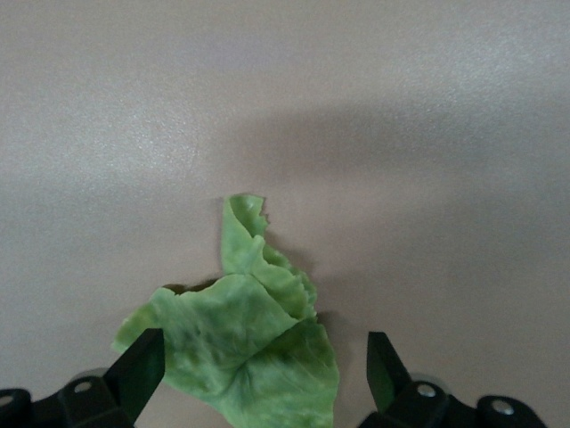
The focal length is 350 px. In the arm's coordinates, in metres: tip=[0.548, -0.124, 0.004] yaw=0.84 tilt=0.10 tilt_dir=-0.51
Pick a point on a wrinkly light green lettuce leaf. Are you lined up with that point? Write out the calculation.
Wrinkly light green lettuce leaf: at (250, 351)
Spot straight below the gripper: (266, 348)
Offset right in the image ≈ -0.007 m
Offset up in the image ≈ 0.002 m
Image right, in the arm's axes = (cos(yaw), sin(yaw)) = (cos(0.84), sin(0.84)) = (0.667, 0.745)
Image up, in the arm's axes = (-sin(yaw), cos(yaw)) = (-0.745, 0.667)
Move = offset right × image right + offset up × image up = -0.007 × (0.667, 0.745) + 0.002 × (-0.745, 0.667) = (-0.006, -0.004) m
New position = tip + move = (0.548, -0.124) + (-0.006, -0.004) = (0.542, -0.128) m
Distance to move = √((-0.006)² + (-0.004)²) = 0.007 m
Lined up (within 0.02 m)? 0.007 < 0.02, so yes
